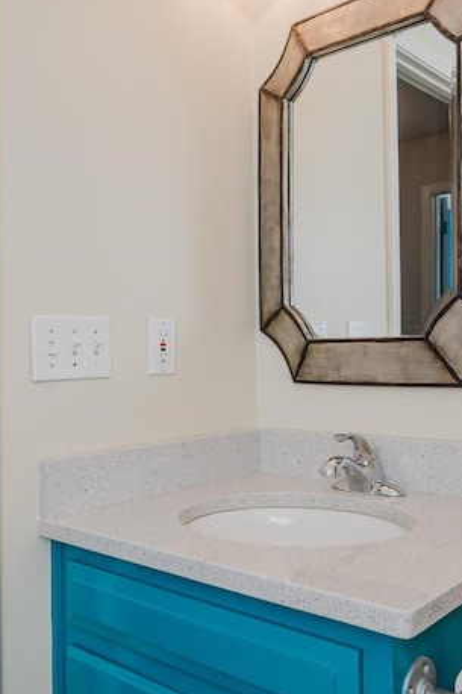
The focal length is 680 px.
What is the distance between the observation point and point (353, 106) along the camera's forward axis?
1514mm

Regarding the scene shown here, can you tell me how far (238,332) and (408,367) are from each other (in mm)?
444

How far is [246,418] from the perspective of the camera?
5.52 feet

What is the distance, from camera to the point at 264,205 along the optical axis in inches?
65.6

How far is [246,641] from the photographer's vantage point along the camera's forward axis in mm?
932

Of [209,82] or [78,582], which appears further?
[209,82]

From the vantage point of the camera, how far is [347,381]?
150 centimetres

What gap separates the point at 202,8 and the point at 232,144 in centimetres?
31

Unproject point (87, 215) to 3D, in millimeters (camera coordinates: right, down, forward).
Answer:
(-275, -254, 1346)

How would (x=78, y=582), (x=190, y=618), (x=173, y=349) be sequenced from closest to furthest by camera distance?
1. (x=190, y=618)
2. (x=78, y=582)
3. (x=173, y=349)

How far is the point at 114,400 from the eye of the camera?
55.0 inches

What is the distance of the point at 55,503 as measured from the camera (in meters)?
1.26

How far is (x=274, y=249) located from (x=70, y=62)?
0.60 m

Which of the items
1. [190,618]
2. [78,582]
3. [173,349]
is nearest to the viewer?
[190,618]

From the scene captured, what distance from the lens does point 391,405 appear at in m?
1.45

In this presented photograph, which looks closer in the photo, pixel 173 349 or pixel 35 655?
pixel 35 655

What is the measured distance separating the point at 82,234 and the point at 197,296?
1.07ft

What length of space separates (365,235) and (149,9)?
2.17ft

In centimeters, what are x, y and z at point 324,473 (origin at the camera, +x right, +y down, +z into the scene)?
(19, 26, 138)

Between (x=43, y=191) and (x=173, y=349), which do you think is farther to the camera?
(x=173, y=349)

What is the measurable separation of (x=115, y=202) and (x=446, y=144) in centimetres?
67

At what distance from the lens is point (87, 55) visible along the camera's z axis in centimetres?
134

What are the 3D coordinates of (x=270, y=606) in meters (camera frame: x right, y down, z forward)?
(0.05, 0.35, 0.91)
